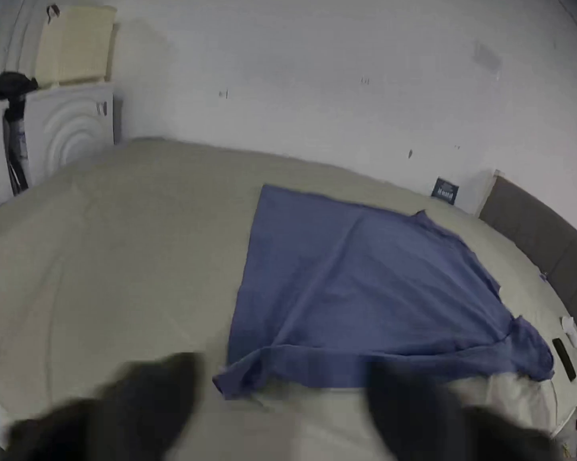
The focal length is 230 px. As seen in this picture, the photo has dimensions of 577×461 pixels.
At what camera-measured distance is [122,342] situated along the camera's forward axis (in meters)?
0.17

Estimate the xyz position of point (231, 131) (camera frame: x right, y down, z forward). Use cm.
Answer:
(-28.0, -50.6, 106.4)

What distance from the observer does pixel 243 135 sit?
42.23 inches

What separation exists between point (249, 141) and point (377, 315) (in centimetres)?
104.3

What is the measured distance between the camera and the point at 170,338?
18.9 centimetres

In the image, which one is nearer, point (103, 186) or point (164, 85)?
point (103, 186)

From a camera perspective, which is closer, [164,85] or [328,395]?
[328,395]

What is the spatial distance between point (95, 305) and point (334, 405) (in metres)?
0.29

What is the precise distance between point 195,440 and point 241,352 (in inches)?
3.77

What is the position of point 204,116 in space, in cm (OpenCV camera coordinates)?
(-41.7, -59.8, 102.4)

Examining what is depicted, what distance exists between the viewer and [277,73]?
3.021 ft

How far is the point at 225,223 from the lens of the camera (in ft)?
1.28

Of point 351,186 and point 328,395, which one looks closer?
point 328,395

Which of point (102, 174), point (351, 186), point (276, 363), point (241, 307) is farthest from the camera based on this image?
point (351, 186)

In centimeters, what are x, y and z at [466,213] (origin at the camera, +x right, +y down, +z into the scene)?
(102.8, -13.4, 105.3)

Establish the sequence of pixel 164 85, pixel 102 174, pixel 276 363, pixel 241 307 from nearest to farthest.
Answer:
pixel 276 363 → pixel 241 307 → pixel 102 174 → pixel 164 85

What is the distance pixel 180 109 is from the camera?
1.00m

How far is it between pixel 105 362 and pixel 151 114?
129.2cm

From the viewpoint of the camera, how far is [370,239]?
0.43 m

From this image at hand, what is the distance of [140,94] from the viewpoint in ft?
3.08

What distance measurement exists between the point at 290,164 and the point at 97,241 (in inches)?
29.91

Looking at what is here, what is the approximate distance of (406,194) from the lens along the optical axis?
96.9cm

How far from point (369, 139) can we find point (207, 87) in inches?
33.35
